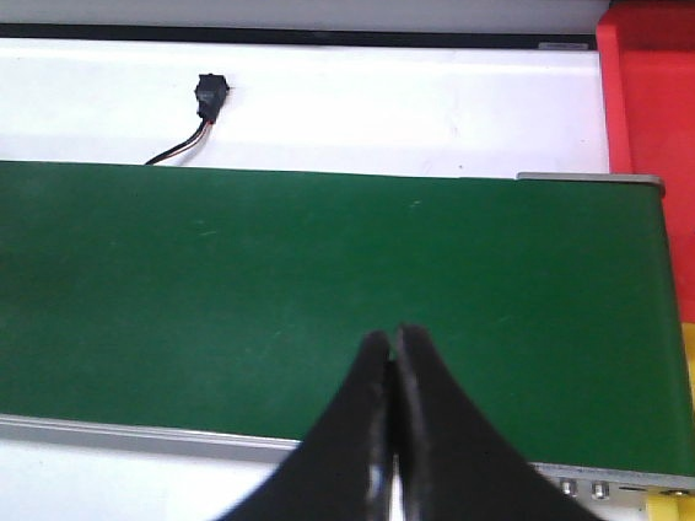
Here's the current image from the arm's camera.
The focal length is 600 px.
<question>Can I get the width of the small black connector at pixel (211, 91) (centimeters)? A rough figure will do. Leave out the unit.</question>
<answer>2</answer>
